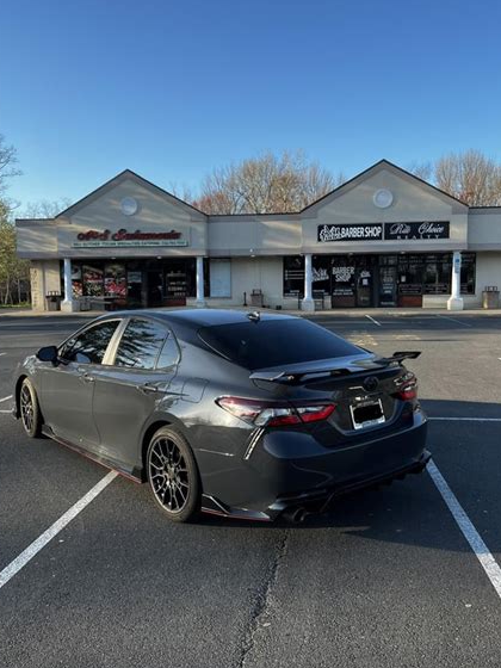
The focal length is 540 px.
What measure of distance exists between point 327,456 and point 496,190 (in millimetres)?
59593

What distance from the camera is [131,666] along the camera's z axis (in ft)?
8.23

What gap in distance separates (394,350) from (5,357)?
31.9ft

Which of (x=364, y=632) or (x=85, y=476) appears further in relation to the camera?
(x=85, y=476)

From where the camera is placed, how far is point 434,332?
1815 cm

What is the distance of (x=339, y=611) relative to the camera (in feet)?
9.64

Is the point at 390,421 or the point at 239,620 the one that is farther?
the point at 390,421

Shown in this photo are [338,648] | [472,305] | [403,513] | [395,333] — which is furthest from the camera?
[472,305]

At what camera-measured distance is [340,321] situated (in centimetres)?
2324

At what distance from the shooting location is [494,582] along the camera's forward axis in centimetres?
319

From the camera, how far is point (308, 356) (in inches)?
165

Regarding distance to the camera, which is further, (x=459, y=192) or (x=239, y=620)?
(x=459, y=192)

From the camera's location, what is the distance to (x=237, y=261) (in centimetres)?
3127

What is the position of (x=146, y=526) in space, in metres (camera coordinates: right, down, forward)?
(-0.76, 1.40, 3.93)

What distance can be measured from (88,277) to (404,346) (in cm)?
2305

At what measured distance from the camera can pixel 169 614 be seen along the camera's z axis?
2.90m

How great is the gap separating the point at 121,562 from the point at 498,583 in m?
2.29

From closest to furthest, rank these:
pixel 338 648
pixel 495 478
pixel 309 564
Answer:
pixel 338 648, pixel 309 564, pixel 495 478

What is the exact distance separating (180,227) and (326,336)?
26376 millimetres

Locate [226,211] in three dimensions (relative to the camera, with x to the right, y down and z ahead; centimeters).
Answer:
(-259, -1293, 5703)

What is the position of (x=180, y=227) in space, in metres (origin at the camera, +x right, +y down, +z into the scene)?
(-3.88, -5.94, 29.99)

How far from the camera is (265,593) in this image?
10.2ft

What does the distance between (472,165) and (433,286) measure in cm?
3192
